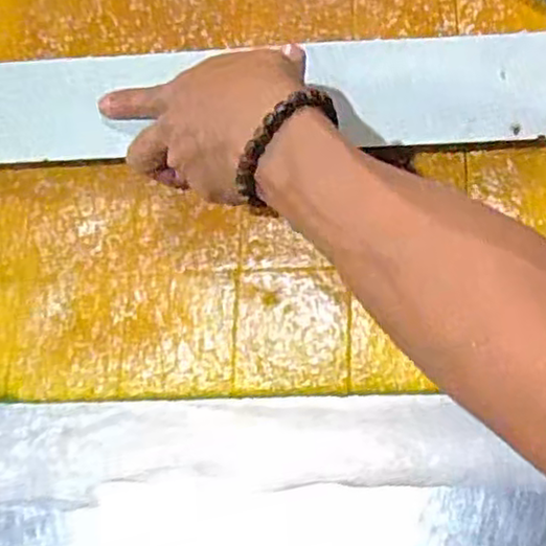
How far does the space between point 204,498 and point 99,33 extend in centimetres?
32.0

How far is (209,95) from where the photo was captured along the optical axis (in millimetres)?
400

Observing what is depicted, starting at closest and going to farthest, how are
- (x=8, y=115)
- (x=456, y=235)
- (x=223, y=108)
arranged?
1. (x=456, y=235)
2. (x=223, y=108)
3. (x=8, y=115)

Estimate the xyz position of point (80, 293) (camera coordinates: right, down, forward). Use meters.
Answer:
(-0.121, 0.009, 0.504)

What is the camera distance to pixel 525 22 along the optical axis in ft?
1.49

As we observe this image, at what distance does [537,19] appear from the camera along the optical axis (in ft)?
1.48

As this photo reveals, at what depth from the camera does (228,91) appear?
1.281ft

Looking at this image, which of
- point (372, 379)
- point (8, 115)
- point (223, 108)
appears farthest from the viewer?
point (8, 115)

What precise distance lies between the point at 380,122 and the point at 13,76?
250 mm

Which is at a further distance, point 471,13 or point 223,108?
point 471,13

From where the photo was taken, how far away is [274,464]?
0.48m

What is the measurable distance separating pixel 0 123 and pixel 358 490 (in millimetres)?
329

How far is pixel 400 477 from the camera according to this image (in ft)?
1.53

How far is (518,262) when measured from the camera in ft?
0.90

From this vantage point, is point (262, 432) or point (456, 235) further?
point (262, 432)

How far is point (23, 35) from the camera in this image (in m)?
0.54

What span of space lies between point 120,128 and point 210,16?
103 millimetres

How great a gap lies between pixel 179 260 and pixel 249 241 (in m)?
0.05

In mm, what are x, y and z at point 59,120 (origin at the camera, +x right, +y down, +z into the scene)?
(-139, -102, 495)

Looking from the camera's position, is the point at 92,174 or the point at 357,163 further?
the point at 92,174

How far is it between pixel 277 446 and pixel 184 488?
6.2 centimetres

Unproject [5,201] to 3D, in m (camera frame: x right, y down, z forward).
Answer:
(-0.177, -0.052, 0.524)

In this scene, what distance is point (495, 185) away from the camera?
1.463ft
